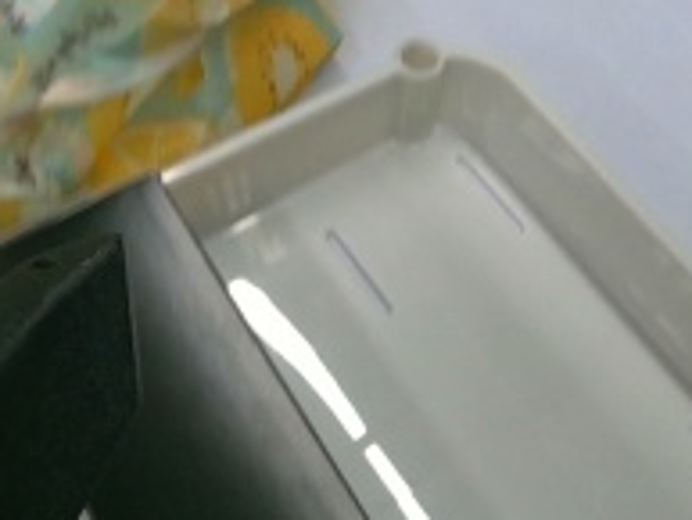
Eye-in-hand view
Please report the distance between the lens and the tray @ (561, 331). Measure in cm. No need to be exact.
Estimated at 24 cm.
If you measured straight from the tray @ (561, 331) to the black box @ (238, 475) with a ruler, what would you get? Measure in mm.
About 125 mm apart.
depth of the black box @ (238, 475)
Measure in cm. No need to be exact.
I'd estimate 16 cm.
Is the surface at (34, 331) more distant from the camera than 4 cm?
Yep
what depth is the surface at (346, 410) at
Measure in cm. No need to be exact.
That's 23 cm.
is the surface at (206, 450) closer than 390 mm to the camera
Yep
